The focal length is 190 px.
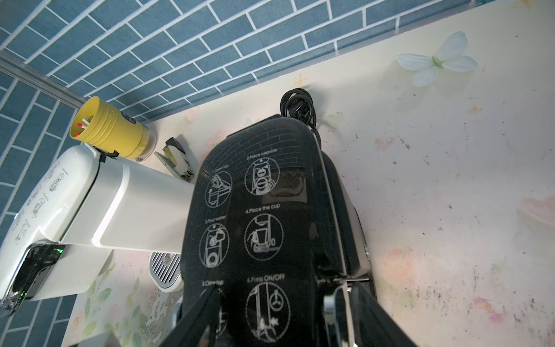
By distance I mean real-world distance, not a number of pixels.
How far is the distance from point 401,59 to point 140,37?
1.865ft

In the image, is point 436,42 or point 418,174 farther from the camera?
point 436,42

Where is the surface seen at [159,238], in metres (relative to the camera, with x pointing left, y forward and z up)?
(0.192, 0.309, -0.086)

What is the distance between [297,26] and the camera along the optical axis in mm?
422

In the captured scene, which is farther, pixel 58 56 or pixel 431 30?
pixel 58 56

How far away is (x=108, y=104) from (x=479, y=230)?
2.611 feet

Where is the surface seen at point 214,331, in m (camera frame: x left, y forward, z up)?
(0.029, 0.087, -0.063)

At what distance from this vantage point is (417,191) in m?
0.29

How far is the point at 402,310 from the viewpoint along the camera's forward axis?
25.6 centimetres

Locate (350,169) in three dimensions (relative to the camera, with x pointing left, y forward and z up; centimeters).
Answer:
(-12.4, 34.2, 1.8)

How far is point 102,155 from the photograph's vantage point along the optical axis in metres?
0.26

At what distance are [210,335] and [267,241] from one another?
43mm

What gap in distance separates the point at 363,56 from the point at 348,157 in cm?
21.7

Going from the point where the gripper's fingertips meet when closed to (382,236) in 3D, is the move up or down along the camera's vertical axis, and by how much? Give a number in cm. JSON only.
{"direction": "down", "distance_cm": 2.8}

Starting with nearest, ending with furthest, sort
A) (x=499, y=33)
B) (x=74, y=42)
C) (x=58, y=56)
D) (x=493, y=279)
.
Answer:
1. (x=493, y=279)
2. (x=499, y=33)
3. (x=74, y=42)
4. (x=58, y=56)

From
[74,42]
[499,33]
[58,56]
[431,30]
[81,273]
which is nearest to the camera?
[81,273]

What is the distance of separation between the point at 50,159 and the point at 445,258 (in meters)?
0.93

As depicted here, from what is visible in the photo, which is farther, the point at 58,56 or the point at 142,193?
the point at 58,56

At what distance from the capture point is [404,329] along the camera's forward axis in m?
0.25

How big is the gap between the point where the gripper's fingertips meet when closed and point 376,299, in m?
0.24

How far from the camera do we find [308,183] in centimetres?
10.1

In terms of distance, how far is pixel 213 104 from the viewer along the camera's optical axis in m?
0.56

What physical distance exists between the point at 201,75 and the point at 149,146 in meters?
0.26

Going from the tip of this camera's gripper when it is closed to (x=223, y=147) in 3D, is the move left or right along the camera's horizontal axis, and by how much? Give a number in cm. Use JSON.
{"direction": "left", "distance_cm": 4.1}

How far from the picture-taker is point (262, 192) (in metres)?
0.11

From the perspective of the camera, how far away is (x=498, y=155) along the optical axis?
26.8cm

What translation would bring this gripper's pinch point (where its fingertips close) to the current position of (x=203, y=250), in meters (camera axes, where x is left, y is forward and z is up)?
(0.043, 0.014, 0.014)
